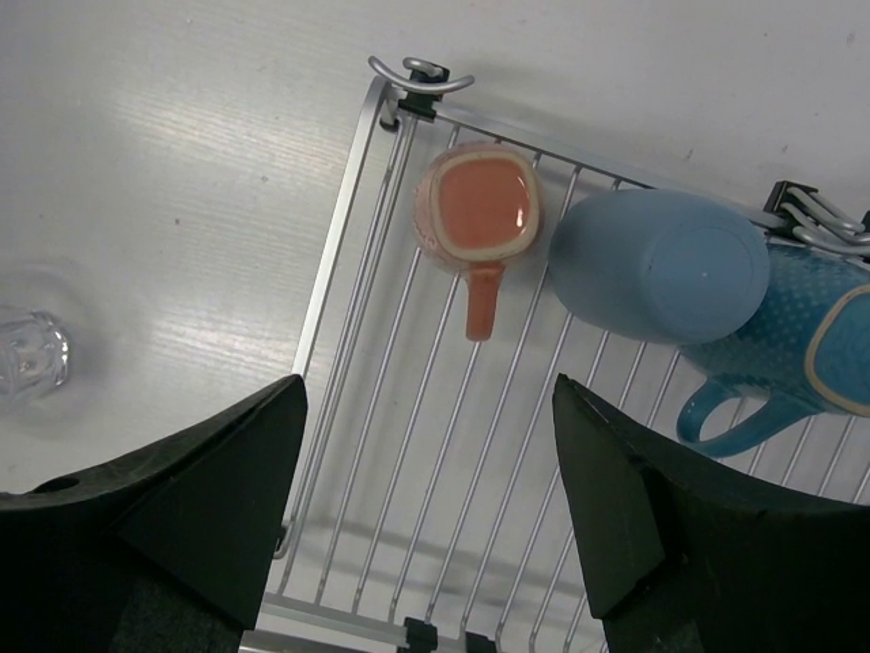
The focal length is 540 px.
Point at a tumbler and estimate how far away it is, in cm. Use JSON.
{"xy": [26, 347], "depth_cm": 35.6}
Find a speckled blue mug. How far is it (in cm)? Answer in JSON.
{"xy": [817, 342], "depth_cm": 20.9}
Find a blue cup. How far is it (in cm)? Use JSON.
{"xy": [658, 265], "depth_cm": 20.2}
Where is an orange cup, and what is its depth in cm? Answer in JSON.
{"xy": [476, 204], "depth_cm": 21.2}
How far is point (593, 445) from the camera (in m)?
0.109
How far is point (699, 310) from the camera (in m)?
0.205
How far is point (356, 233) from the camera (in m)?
0.347
